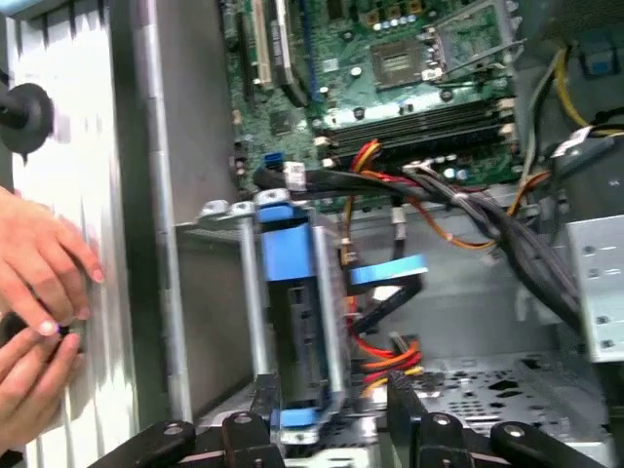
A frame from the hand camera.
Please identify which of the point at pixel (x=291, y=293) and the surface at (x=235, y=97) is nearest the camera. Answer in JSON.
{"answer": "point at pixel (x=291, y=293)"}

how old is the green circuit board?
i can't tell its age from a photo.

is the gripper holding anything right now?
no, its black fingers are apart and don't seem to be holding anything.

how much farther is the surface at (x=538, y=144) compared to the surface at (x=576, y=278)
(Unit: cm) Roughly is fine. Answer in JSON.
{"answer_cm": 13}

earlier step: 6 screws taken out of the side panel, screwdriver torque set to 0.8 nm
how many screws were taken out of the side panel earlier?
6 screws were taken out.

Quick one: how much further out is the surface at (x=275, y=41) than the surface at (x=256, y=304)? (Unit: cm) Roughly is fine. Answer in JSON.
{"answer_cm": 8}

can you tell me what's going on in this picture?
it's a view into an open desktop computer case with a green circuit board, bundles of wires and some blue plastic parts, with black gripper fingers at the bottom and a person's hands off to the left.

